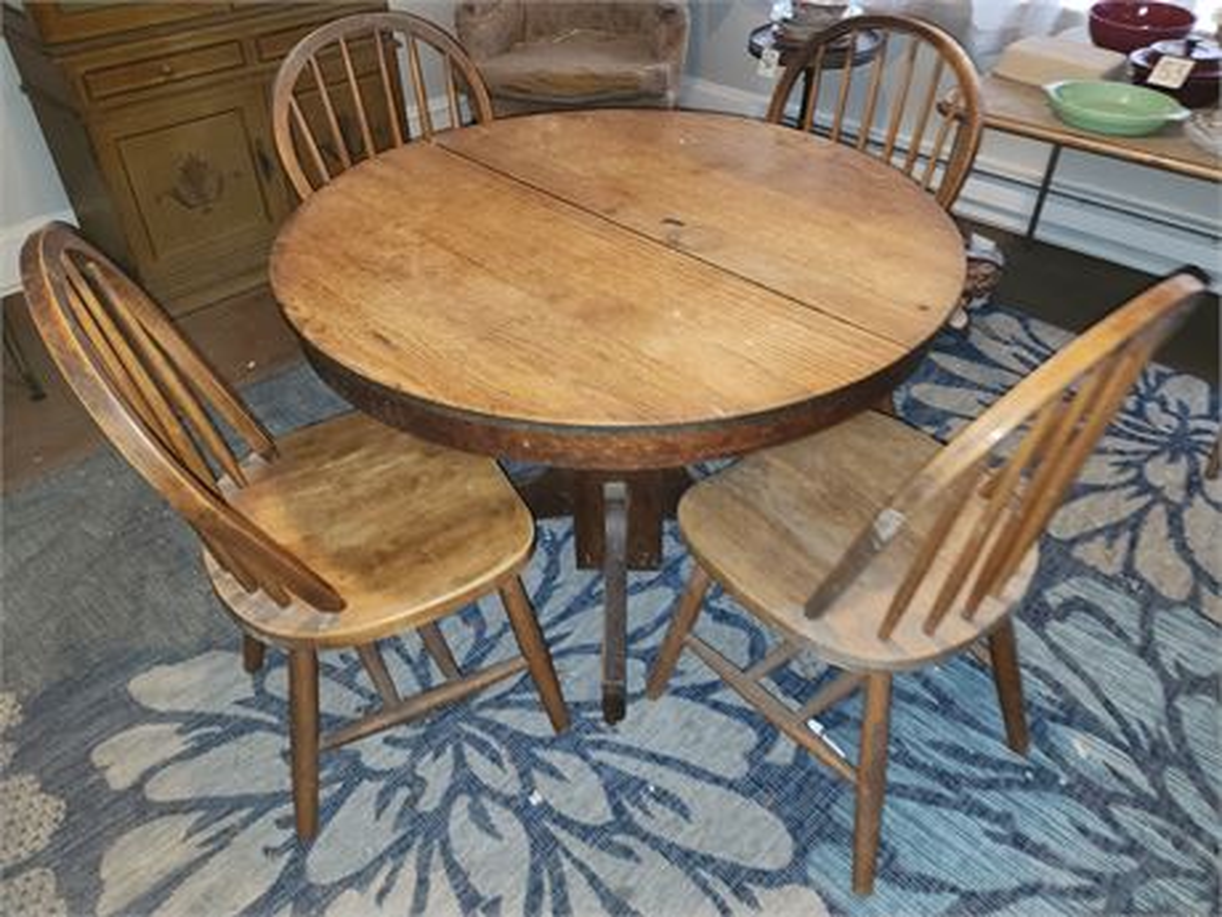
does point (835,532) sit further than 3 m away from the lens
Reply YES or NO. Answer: NO.
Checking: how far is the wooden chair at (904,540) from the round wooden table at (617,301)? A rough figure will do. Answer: The round wooden table at (617,301) lies at a distance from the wooden chair at (904,540) of about 0.5 m.
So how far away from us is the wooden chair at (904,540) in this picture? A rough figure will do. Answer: The depth of the wooden chair at (904,540) is 1.7 m.
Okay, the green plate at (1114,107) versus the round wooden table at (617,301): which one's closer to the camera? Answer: Weighing the green plate at (1114,107) against the round wooden table at (617,301) for camera distance, the nearer is the round wooden table.
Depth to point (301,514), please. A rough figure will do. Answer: In camera coordinates, point (301,514) has a depth of 1.8 m.
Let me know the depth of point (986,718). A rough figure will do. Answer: Point (986,718) appears at a camera distance of 2.0 m.
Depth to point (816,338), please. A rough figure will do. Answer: The image puts point (816,338) at a depth of 1.7 m.
